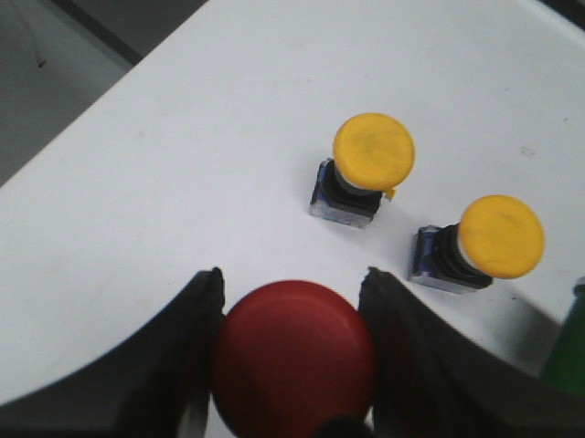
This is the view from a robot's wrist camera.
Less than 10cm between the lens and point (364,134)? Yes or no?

no

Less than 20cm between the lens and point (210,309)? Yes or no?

yes

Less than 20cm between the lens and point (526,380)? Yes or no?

yes

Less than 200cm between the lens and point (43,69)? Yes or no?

yes

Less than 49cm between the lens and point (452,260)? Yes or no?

yes

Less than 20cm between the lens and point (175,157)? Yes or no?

no

